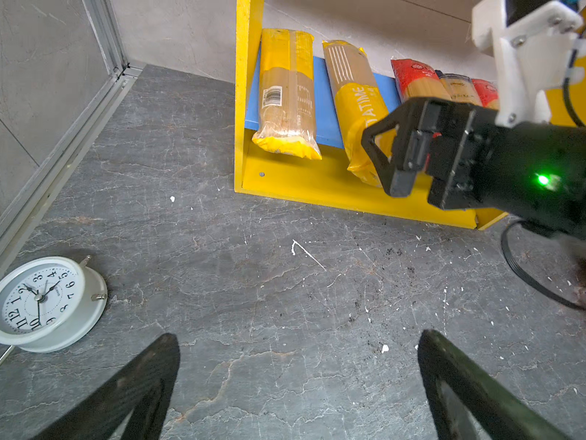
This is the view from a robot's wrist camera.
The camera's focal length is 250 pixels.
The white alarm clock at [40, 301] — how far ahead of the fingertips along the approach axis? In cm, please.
13

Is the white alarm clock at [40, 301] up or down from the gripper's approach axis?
down

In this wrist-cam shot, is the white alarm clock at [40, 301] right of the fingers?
nope

